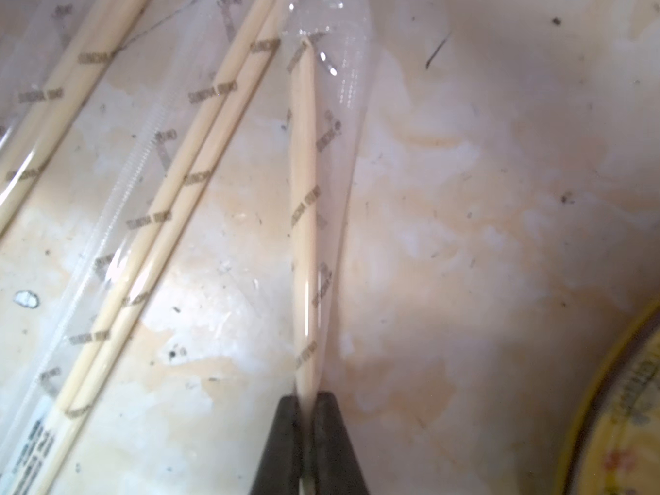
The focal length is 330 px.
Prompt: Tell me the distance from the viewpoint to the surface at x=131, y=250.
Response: 0.095m

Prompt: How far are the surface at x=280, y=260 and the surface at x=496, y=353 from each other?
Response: 0.069m

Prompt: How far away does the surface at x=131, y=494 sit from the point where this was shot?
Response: 0.102m

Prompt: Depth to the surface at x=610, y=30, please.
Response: 0.096m

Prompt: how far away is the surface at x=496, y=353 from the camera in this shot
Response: 0.102m

